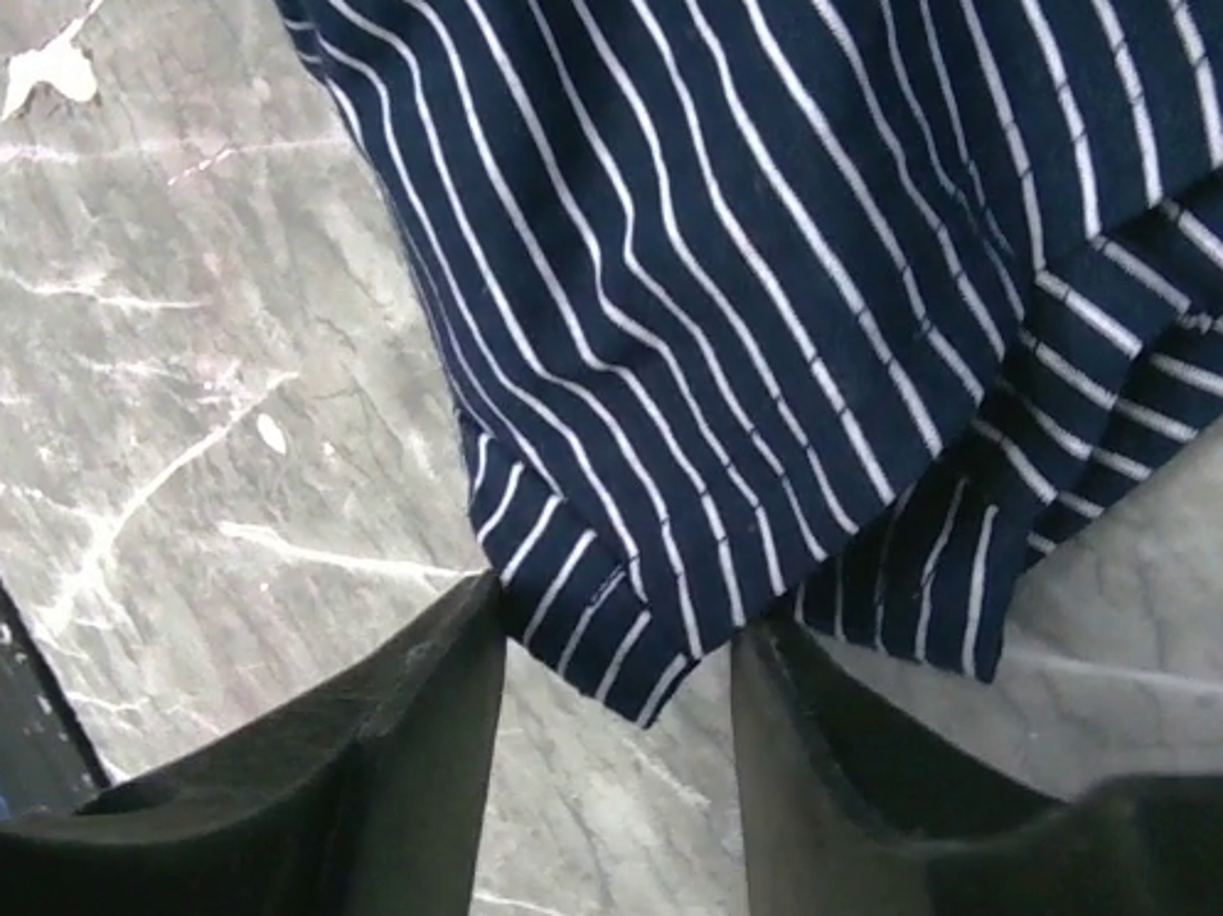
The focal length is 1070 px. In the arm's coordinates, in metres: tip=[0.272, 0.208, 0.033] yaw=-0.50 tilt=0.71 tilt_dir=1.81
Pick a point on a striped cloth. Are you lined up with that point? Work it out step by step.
Striped cloth: pixel (896, 180)
Spot straight below the gripper: (610, 606)
Offset right in the picture ~ 0.036 m
Offset up in the picture ~ 0.059 m
Picture right, in the arm's axes = (cos(yaw), sin(yaw)) = (cos(-0.50), sin(-0.50)) = (0.878, -0.479)
Picture up, in the arm's axes = (-sin(yaw), cos(yaw)) = (0.479, 0.878)
Move = offset right * picture right + offset up * picture up = 0.036 * (0.878, -0.479) + 0.059 * (0.479, 0.878) = (0.060, 0.035) m
Target = tip + move = (0.272, 0.208) + (0.060, 0.035) = (0.332, 0.243) m
Length of the move = sqrt(0.060**2 + 0.035**2) = 0.069 m
Lined up (within 0.02 m)? 0.069 >= 0.02, so no
